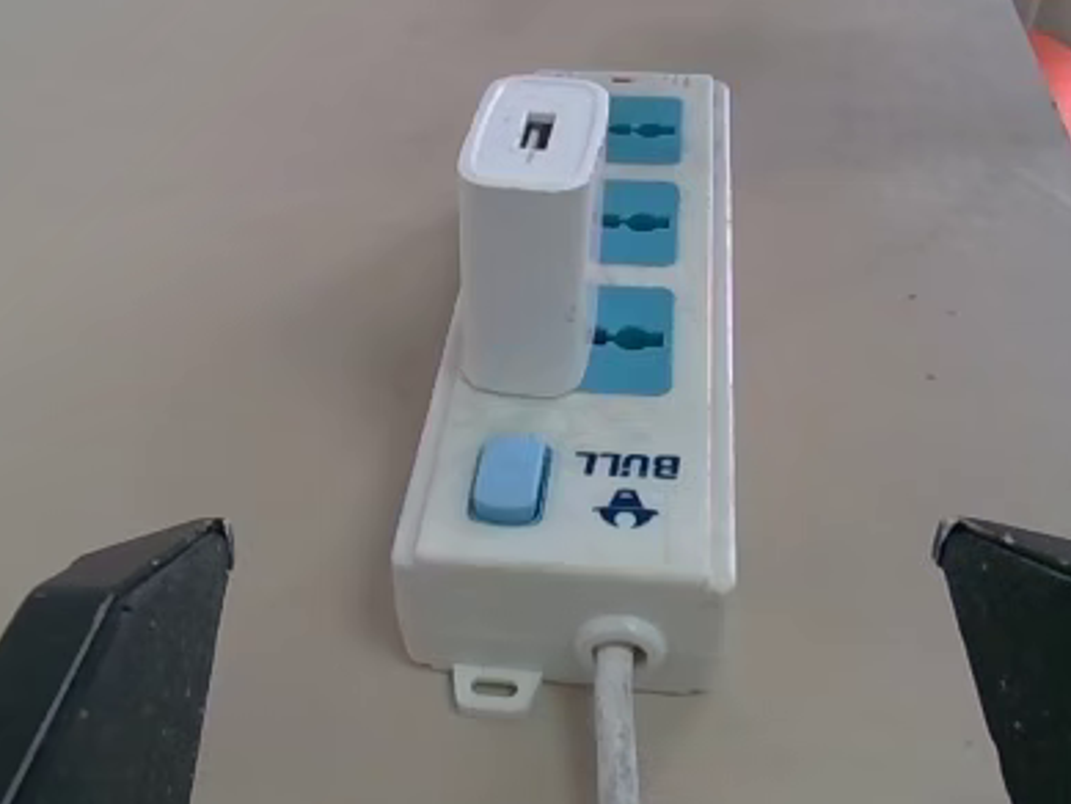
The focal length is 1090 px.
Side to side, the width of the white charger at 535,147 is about 2 centimeters.
